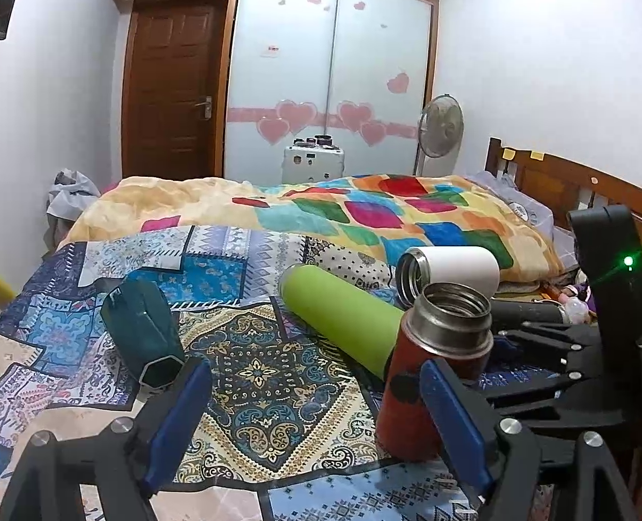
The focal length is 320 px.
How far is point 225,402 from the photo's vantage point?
239 millimetres

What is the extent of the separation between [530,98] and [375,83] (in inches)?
45.03

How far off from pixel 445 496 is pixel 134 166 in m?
3.003

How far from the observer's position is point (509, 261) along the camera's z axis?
85.8 cm

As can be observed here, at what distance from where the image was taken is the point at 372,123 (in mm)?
2179

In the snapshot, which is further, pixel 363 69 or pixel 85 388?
pixel 363 69

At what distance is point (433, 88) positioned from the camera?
6.956 feet

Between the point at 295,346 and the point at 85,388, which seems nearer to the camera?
the point at 85,388

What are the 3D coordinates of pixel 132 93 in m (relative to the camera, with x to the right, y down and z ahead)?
(-1.612, -1.475, 2.106)

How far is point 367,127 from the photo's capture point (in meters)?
2.182

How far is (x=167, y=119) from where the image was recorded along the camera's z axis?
2305mm

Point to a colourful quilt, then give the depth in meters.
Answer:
(368, 213), 0.896 meters

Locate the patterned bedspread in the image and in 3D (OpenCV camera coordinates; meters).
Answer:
(260, 388), at (-0.054, 0.114, 0.262)

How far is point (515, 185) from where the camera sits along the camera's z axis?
1459 millimetres

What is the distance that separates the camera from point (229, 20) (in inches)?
62.91

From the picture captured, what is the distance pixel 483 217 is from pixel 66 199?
6.284 ft

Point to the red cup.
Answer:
(412, 393)

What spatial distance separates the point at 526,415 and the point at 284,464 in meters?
0.164

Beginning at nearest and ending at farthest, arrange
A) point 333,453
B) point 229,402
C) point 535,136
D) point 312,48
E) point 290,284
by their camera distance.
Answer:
point 333,453, point 229,402, point 290,284, point 535,136, point 312,48

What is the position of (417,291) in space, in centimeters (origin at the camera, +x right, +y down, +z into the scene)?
(11.9, 3.7, 37.8)
